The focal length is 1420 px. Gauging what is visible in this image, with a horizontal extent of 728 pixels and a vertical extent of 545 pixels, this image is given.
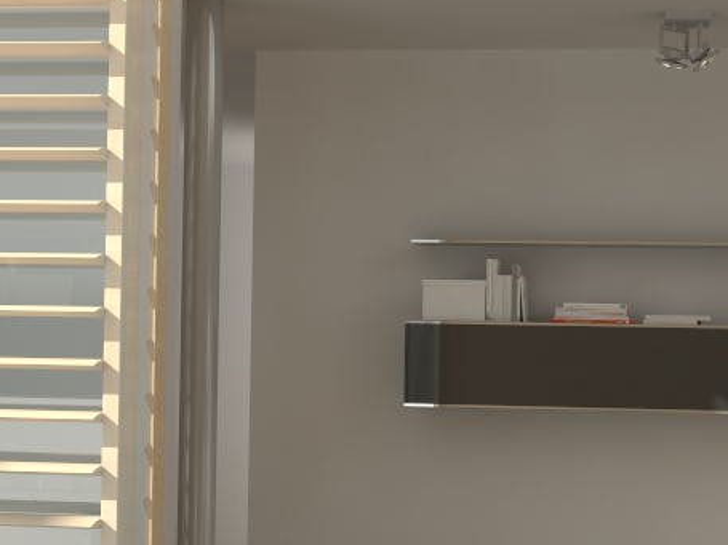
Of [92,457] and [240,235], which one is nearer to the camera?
[92,457]

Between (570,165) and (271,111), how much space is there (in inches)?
46.3

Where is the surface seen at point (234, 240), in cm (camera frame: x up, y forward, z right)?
(21, 949, -85)

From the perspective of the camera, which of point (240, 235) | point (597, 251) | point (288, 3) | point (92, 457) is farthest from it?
point (240, 235)

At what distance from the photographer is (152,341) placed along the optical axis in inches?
167

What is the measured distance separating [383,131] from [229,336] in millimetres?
4221

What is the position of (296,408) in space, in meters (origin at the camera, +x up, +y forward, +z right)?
(-0.53, 5.49, -0.26)

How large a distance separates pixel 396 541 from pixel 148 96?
2099 mm

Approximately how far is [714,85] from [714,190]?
0.40 metres

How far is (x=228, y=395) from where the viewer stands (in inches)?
372

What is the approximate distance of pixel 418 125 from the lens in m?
5.46

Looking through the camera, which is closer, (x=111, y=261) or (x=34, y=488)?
(x=34, y=488)

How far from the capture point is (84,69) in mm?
3690

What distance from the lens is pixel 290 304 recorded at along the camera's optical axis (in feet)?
18.1

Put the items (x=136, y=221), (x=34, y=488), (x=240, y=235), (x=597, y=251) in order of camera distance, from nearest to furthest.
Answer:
1. (x=34, y=488)
2. (x=136, y=221)
3. (x=597, y=251)
4. (x=240, y=235)

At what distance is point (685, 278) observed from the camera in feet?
17.2

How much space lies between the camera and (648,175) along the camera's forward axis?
17.4 ft

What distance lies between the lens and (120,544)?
3971 mm

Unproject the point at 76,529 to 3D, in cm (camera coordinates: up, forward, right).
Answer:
(-66, 364, -73)

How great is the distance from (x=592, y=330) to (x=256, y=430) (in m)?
1.39

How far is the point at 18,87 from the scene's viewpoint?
330 cm

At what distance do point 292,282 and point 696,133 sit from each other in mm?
1641
